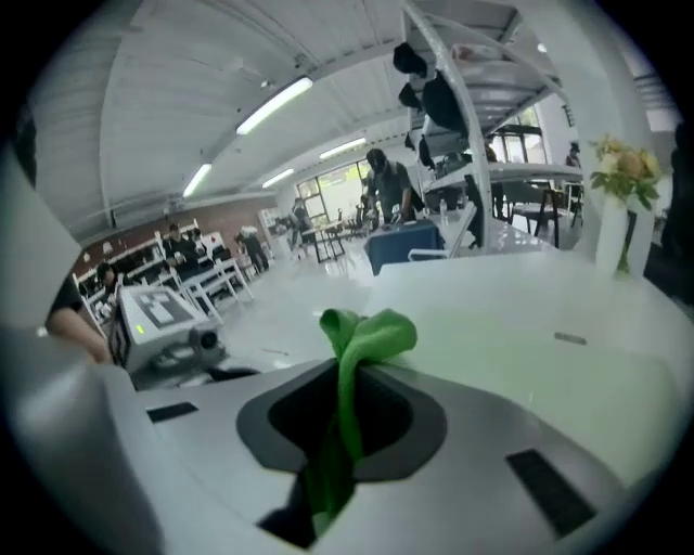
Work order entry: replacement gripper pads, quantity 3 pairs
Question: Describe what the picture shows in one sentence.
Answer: A fisheye view shows a gripper with a limp green item between its jaws beside a pale table, with people working at tables in a large room behind it.

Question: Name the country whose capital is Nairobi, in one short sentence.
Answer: Nairobi is the capital of Kenya.

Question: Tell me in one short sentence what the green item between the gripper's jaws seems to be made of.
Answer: It seems to be made of soft fabric.

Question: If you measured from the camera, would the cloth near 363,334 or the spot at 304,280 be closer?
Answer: The cloth near 363,334

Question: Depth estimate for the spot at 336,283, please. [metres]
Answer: Around 2.57 meters

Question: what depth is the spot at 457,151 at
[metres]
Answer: Around 1.36 meters

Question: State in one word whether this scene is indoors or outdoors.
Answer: Indoors

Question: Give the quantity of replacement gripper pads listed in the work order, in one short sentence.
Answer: The work order lists 3 pairs of replacement gripper pads.

